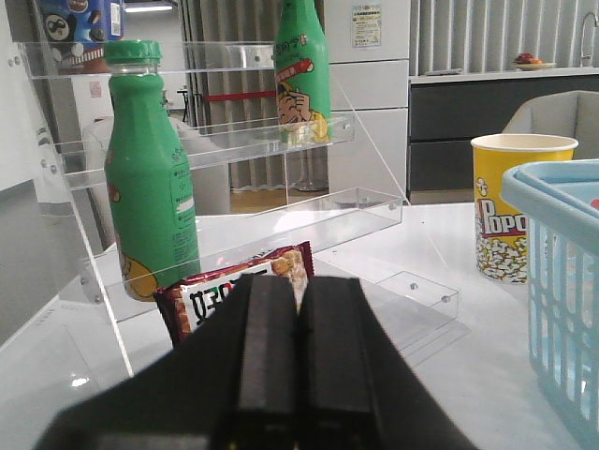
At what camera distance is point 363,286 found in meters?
0.607

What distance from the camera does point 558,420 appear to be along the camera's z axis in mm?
365

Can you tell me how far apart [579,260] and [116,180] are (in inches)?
13.18

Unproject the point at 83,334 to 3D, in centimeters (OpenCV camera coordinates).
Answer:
(-24.9, 15.0, 53.3)

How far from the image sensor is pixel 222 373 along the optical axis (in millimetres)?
74

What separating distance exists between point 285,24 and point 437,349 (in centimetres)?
38.7

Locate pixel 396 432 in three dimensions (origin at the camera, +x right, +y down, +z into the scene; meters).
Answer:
(0.013, 0.032, 0.064)

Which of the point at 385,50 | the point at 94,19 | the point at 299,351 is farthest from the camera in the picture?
the point at 385,50

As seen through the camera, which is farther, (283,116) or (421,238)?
(421,238)

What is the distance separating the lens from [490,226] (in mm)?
587

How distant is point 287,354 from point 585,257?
278mm

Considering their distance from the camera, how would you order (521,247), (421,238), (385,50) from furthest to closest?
1. (385,50)
2. (421,238)
3. (521,247)

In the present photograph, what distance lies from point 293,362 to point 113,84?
323 millimetres

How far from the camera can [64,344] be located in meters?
0.516

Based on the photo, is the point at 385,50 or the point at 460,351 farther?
the point at 385,50

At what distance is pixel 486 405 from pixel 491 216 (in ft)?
0.862

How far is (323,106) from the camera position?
54.0cm

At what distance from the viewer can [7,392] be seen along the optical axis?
1.431 ft

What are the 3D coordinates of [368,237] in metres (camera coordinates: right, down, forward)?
(0.116, 0.057, 0.783)

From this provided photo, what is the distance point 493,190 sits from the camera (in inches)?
22.47

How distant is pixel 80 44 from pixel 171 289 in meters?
0.262

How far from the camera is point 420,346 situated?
0.471 m

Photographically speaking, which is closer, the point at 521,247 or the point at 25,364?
the point at 25,364
